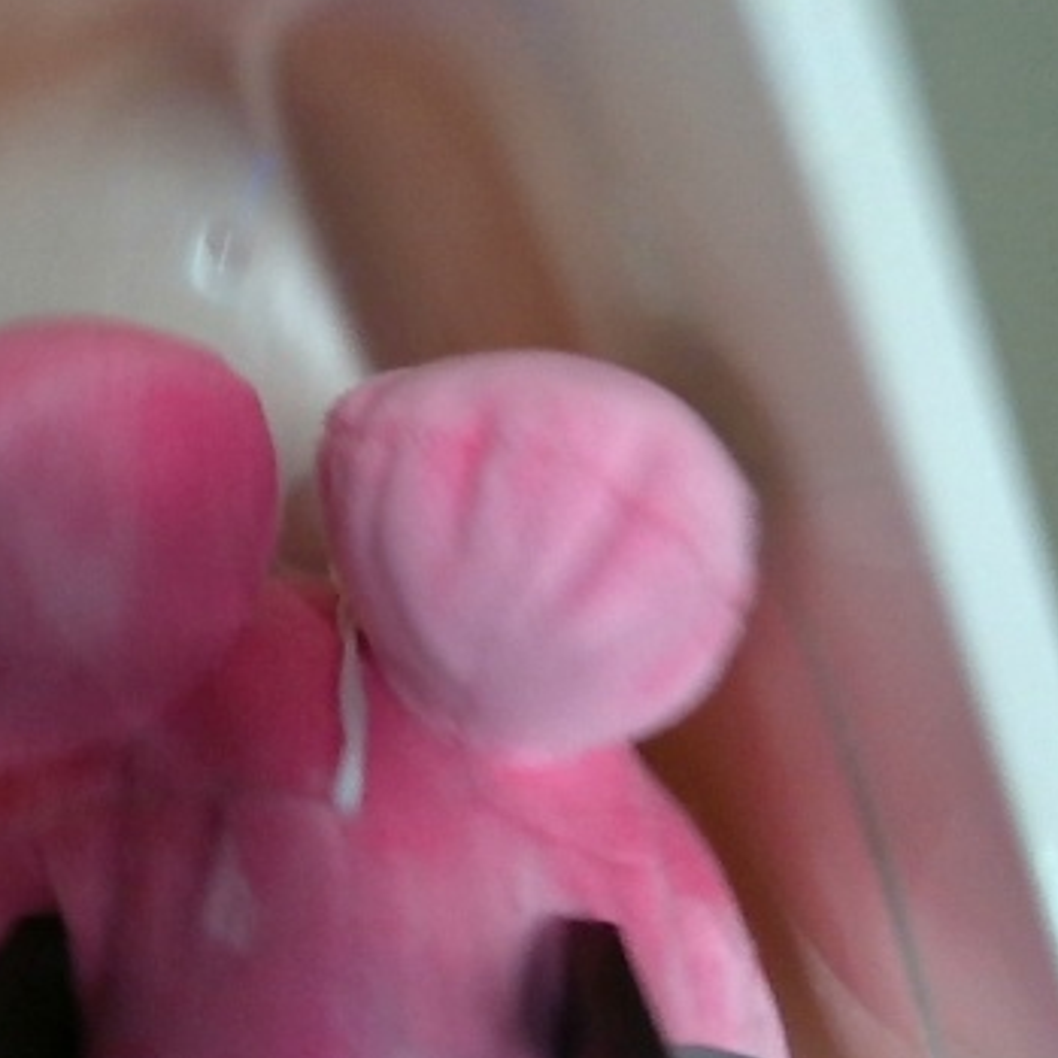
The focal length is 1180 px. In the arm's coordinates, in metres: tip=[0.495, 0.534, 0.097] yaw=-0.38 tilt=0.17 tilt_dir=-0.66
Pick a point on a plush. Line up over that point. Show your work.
Plush: pixel (307, 810)
Going straight down, the gripper lands at: (327, 977)
Gap right in the image ~ -0.003 m
Gap up in the image ~ 0.027 m
Image right, in the arm's axes = (cos(yaw), sin(yaw)) = (cos(-0.38), sin(-0.38)) = (0.929, -0.371)
Image up, in the arm's axes = (-sin(yaw), cos(yaw)) = (0.371, 0.929)
Move = gap right * image right + gap up * image up = -0.003 * (0.929, -0.371) + 0.027 * (0.371, 0.929) = (0.007, 0.026) m
Target = tip + move = (0.495, 0.534) + (0.007, 0.026) = (0.502, 0.560) m
Distance to move = sqrt(0.007**2 + 0.026**2) = 0.027 m
Lined up before the move (within 0.02 m)? 0.027 >= 0.02, so no
